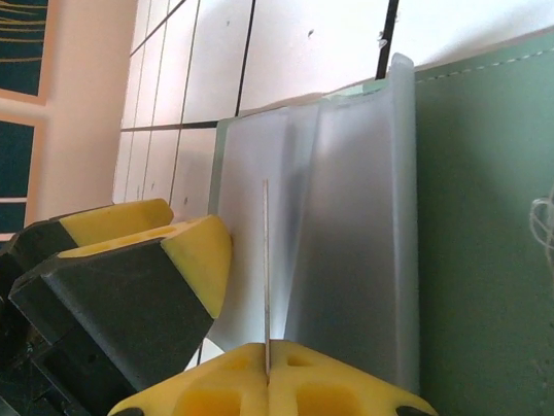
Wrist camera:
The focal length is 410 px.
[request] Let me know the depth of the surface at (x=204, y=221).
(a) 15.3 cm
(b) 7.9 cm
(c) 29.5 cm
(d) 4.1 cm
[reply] a
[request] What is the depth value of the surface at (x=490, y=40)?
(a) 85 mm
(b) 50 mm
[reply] a
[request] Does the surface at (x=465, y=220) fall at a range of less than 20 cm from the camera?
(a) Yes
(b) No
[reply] a
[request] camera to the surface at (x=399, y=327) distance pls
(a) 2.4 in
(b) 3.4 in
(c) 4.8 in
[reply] b
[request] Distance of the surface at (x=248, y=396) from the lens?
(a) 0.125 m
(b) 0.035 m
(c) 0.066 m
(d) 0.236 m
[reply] c
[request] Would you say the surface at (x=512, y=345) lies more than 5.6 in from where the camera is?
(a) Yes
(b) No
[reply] b
